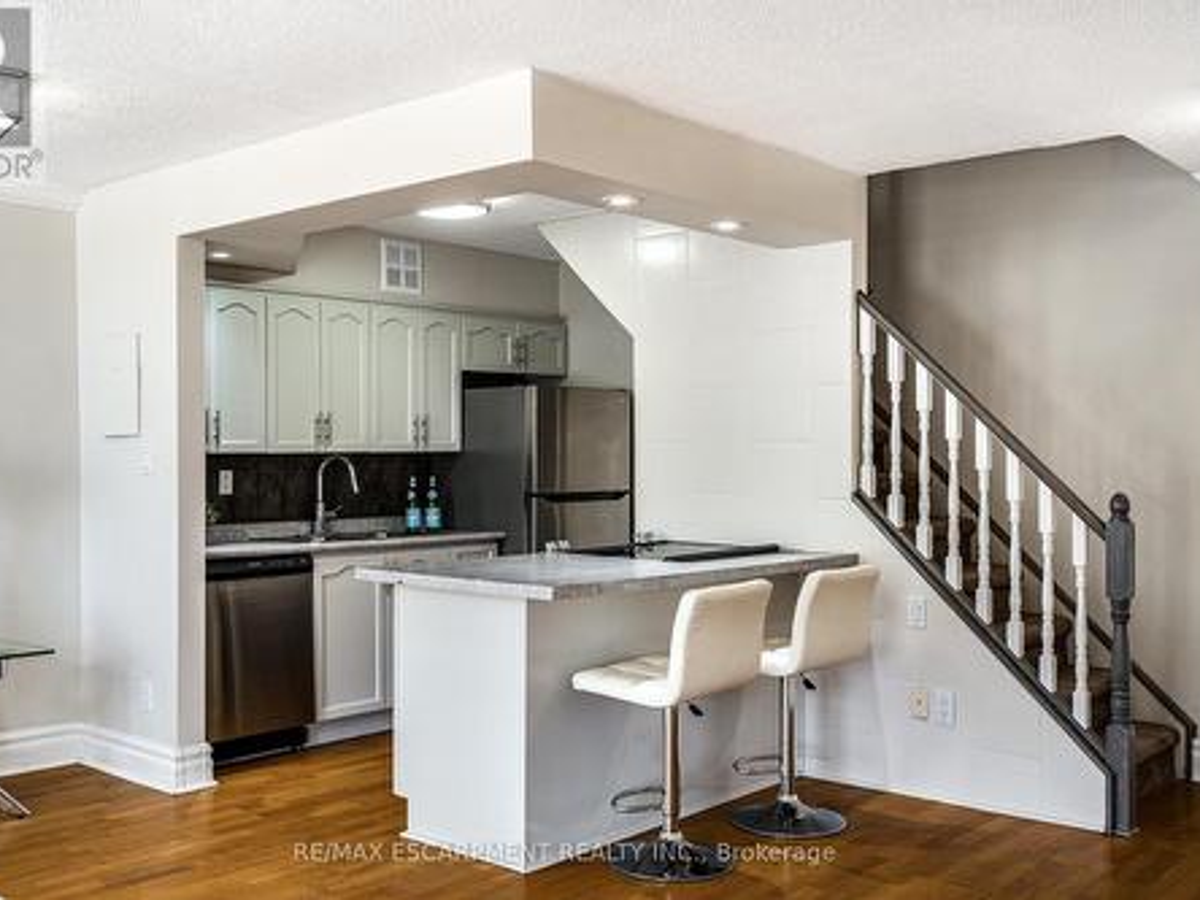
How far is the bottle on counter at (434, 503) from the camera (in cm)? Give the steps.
Edges: (433, 475), (433, 531)
Real span ~ 29.9 cm
Span in the image = 531 - 475 = 56 px
Focal length ~ 1230 px
Depth = focal length * real span / span in the image = 1230 * 29.9 / 56 = 656.7 cm
